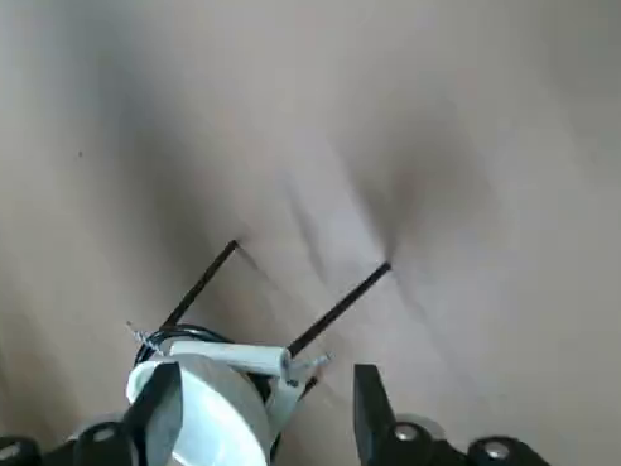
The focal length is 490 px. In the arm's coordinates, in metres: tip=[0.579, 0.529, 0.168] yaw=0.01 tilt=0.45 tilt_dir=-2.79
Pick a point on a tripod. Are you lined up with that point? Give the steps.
Tripod: pixel (331, 315)
Spot straight below the gripper: (393, 238)
Offset right in the image ≈ -0.023 m
Offset up in the image ≈ -0.036 m
Image right, in the arm's axes = (cos(yaw), sin(yaw)) = (cos(0.01), sin(0.01)) = (1.000, 0.010)
Image up, in the arm's axes = (-sin(yaw), cos(yaw)) = (-0.010, 1.000)
Move = offset right × image right + offset up × image up = -0.023 × (1.000, 0.010) + (-0.036) × (-0.010, 1.000) = (-0.023, -0.036) m
New position = tip + move = (0.579, 0.529) + (-0.023, -0.036) = (0.556, 0.493) m
Length of the move = √((-0.023)² + (-0.036)²) = 0.043 m
Lined up (within 0.02 m)? 0.043 ≥ 0.02, so no
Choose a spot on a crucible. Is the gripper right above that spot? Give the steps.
Crucible: pixel (210, 412)
Spot straight below the gripper: (393, 238)
Offset right in the image ≈ -0.028 m
Offset up in the image ≈ -0.023 m
Image right, in the arm's axes = (cos(yaw), sin(yaw)) = (cos(0.01), sin(0.01)) = (1.000, 0.010)
Image up, in the arm's axes = (-sin(yaw), cos(yaw)) = (-0.010, 1.000)
Move = offset right × image right + offset up × image up = -0.028 × (1.000, 0.010) + (-0.023) × (-0.010, 1.000) = (-0.028, -0.023) m
New position = tip + move = (0.579, 0.529) + (-0.028, -0.023) = (0.551, 0.506) m
Length of the move = √((-0.028)² + (-0.023)²) = 0.036 m
Lined up (within 0.02 m)? 0.036 ≥ 0.02, so no
